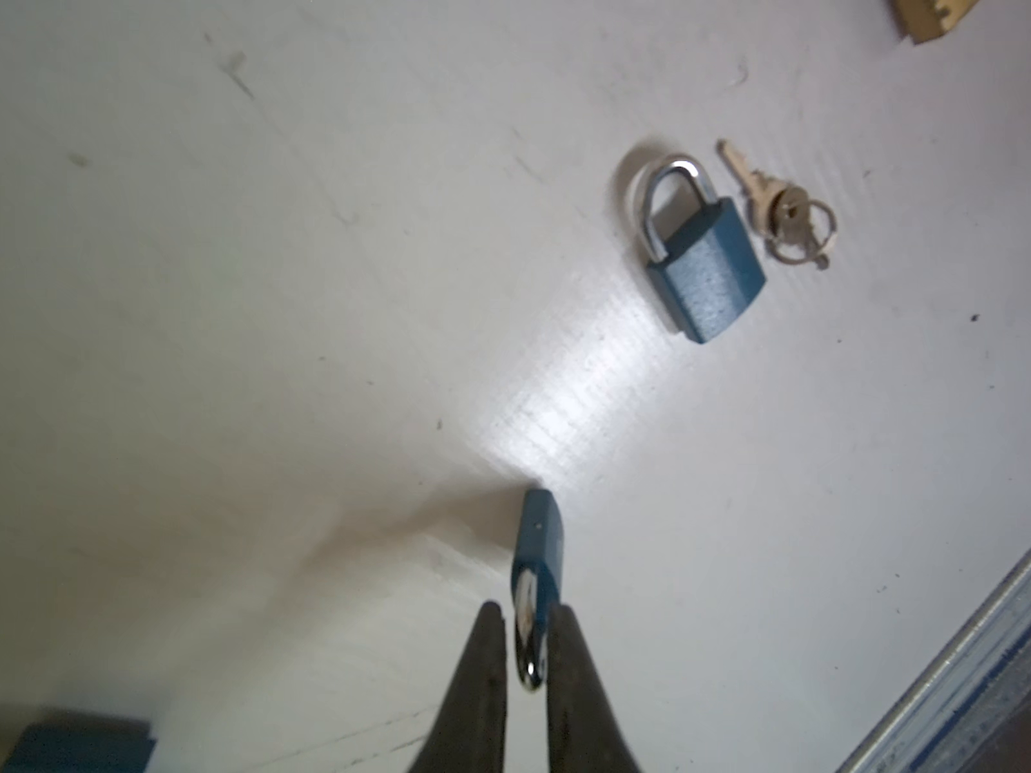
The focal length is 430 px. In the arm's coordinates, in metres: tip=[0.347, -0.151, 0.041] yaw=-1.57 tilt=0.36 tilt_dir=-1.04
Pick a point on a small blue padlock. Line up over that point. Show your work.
Small blue padlock: pixel (542, 534)
Going straight down, the gripper lands at: (526, 636)
Error right in the picture: about 0.008 m
Error up in the picture: about 0.014 m
Picture right, in the arm's axes = (cos(yaw), sin(yaw)) = (cos(-1.57), sin(-1.57)) = (0.001, -1.000)
Picture up, in the arm's axes = (-sin(yaw), cos(yaw)) = (1.000, 0.001)
Move = error right * picture right + error up * picture up = 0.008 * (0.001, -1.000) + 0.014 * (1.000, 0.001) = (0.014, -0.008) m
Target = tip + move = (0.347, -0.151) + (0.014, -0.008) = (0.361, -0.159) m
Distance to move = sqrt(0.014^2 + (-0.008)^2) = 0.016 m
Lined up before the move (within 0.02 m)? 0.016 < 0.02, so yes
